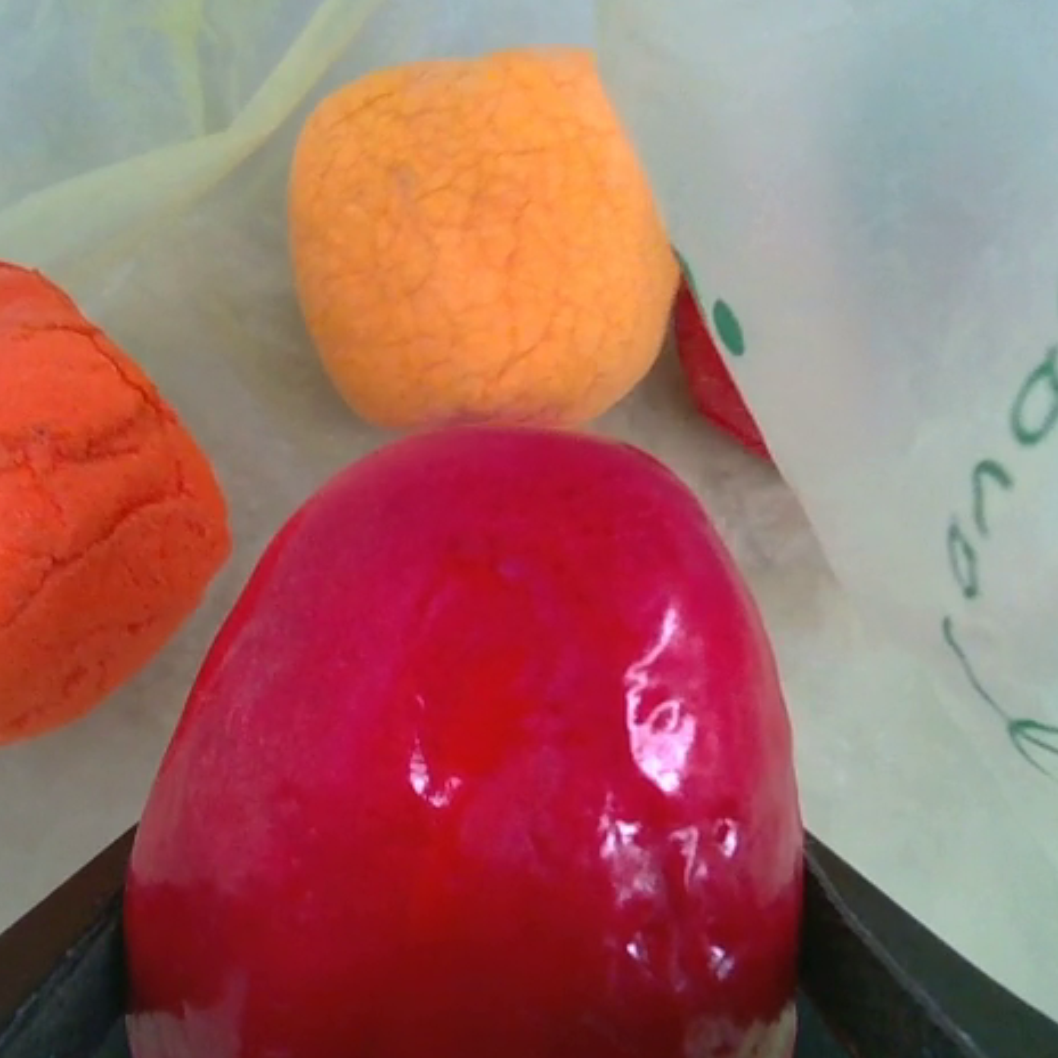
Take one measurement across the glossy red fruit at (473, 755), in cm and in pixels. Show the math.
Actual size ≈ 5.1 cm
Opposite edges: (165, 755), (790, 755)
Size in pixels = 790 - 165 = 625 px
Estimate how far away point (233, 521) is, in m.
0.16
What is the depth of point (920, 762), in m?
0.17
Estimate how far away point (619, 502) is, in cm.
7.2
